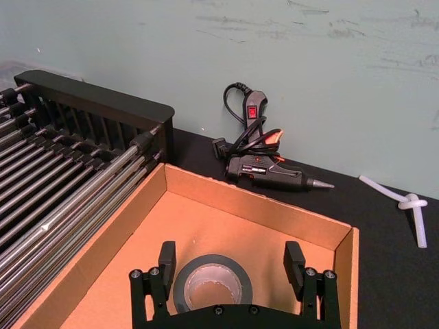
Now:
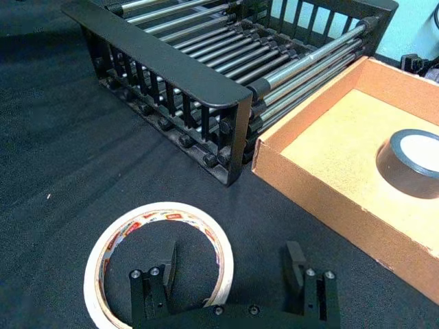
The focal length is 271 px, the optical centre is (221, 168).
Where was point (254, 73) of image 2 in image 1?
[43, 207]
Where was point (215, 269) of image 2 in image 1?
out of view
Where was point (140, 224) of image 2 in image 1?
out of view
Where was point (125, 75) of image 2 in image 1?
out of view
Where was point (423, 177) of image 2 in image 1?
out of view
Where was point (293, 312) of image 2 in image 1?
out of view
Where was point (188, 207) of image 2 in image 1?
out of view
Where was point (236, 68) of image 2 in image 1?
[23, 204]
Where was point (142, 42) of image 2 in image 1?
out of view
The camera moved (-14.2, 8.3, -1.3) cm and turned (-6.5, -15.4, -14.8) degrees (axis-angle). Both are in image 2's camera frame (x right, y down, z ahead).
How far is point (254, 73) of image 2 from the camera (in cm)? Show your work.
Match in image 1: (43, 207)
Lens distortion: small
Corrected for the turn = (43, 207) rotated by (6.5, 15.4, 14.8) degrees = (133, 141)
Disparity in x = 133 − 254 = -121 px
Pixels from centre = 133 − 221 = -88 px
Depth = (focal length × move right − pixels from centre × move ahead) / disparity = (271 × (-14.2) − (-88) × (-1.3)) / (-121) = (-3848.2 − 114.4) / (-121) = -3962.6 / (-121) = 32.7 cm
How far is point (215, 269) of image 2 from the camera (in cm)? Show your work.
Match in image 1: out of view, so can't triangulate
Depth by eye ≈ 17.9 cm
